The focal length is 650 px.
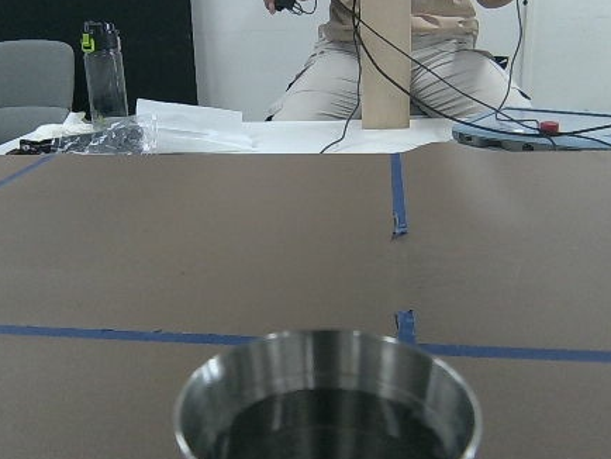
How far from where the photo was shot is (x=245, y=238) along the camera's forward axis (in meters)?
0.49

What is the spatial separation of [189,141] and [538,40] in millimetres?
1818

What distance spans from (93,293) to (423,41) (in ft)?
4.67

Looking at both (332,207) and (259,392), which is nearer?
(259,392)

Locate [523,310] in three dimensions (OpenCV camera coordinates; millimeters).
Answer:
(122, 45, 379)

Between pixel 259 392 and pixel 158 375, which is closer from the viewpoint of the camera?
pixel 259 392

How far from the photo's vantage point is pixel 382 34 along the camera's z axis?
1.25 m

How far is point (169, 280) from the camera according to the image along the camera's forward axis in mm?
426

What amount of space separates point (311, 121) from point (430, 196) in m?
0.86

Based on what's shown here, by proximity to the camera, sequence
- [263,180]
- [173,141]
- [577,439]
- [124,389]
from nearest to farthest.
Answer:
[577,439], [124,389], [263,180], [173,141]

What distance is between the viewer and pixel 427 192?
582 mm

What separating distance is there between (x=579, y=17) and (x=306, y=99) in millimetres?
1427

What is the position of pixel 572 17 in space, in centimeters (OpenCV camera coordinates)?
(98.4, -78.4, 245.4)

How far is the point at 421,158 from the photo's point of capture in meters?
0.68

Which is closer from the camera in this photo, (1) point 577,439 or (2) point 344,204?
(1) point 577,439

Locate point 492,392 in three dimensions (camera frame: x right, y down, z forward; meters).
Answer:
(0.084, 0.074, 0.307)

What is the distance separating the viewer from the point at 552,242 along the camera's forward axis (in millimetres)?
466

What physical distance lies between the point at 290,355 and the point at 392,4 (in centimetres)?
120.3

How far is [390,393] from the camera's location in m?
0.12

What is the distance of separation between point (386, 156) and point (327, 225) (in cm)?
21.2

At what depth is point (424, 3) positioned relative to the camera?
1676 mm

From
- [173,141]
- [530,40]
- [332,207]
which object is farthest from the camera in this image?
[530,40]

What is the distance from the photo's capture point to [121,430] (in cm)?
28.5
